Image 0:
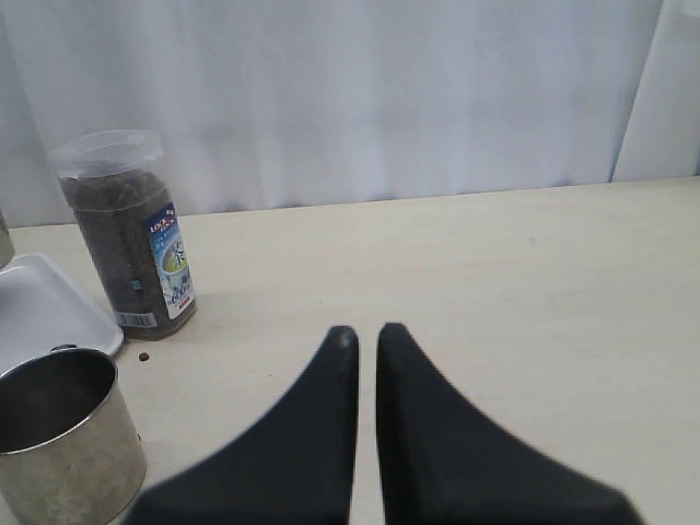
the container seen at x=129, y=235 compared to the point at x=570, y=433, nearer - the point at x=570, y=433
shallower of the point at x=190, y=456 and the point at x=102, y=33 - the point at x=190, y=456
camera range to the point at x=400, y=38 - 61.2 cm
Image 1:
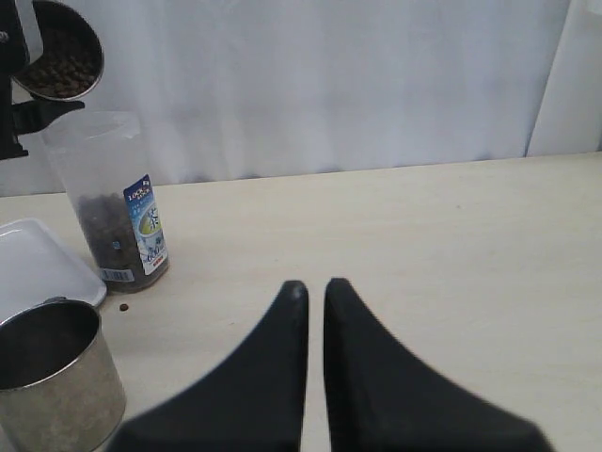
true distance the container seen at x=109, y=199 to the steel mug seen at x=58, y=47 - 14.2 cm
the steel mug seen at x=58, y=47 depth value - 34.1 cm
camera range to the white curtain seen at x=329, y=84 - 65.5 cm
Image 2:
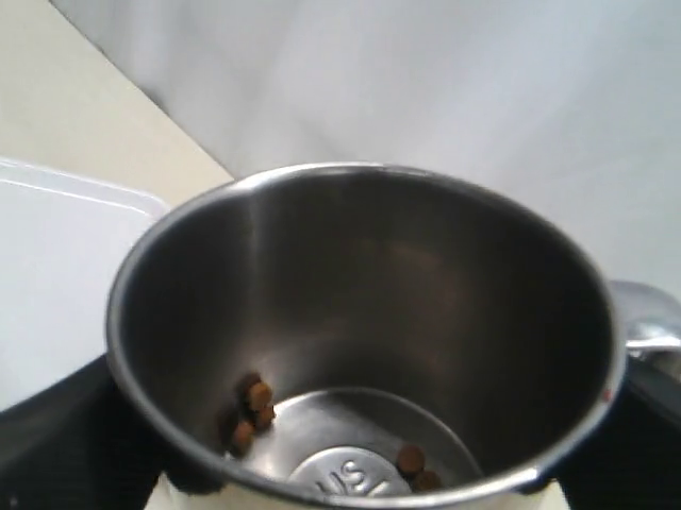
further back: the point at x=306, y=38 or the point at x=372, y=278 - the point at x=306, y=38
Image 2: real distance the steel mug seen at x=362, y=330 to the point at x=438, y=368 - 2.1 cm
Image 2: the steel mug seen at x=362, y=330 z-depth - 13.6 cm
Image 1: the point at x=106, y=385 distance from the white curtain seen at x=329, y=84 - 47.7 cm
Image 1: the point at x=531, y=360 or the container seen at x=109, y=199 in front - the point at x=531, y=360
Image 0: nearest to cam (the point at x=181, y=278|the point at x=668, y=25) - the point at x=181, y=278
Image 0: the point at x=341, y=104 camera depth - 65.1 cm
